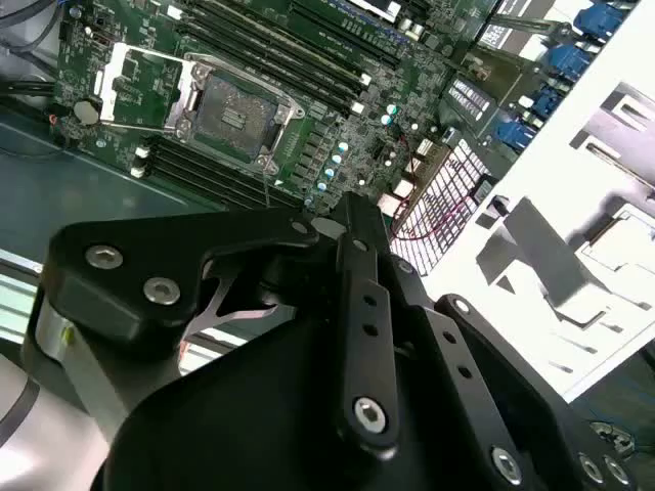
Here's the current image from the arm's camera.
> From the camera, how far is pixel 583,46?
Roughly 20.1 cm.
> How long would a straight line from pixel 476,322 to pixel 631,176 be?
roughly 35.2 cm
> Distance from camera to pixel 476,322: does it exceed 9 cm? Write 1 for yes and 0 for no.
1
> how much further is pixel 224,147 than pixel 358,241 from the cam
I'd say 22.1 cm.
